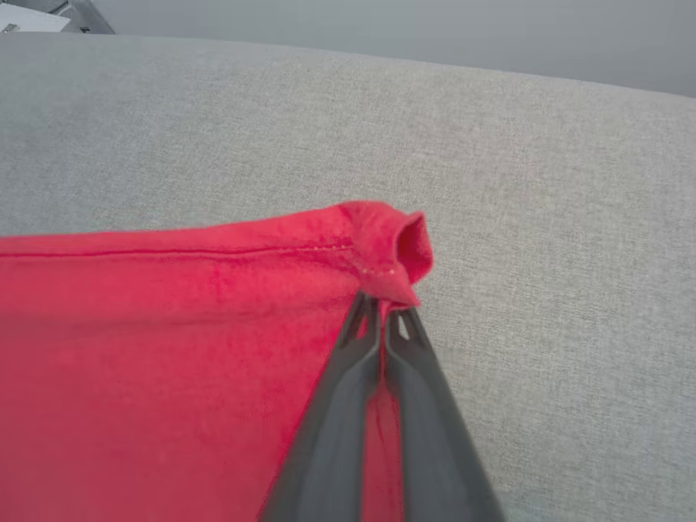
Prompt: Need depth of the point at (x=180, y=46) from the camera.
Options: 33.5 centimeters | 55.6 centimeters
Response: 33.5 centimeters

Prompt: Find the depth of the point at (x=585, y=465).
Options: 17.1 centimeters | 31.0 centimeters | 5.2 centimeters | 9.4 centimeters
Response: 17.1 centimeters

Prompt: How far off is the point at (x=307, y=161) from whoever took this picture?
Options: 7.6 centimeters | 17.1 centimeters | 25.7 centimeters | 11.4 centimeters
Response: 25.7 centimeters

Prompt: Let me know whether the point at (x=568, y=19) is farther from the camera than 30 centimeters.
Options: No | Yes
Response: Yes

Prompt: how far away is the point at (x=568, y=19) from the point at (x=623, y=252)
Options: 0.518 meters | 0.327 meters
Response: 0.327 meters

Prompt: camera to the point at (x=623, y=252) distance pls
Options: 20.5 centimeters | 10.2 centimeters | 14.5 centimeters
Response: 20.5 centimeters

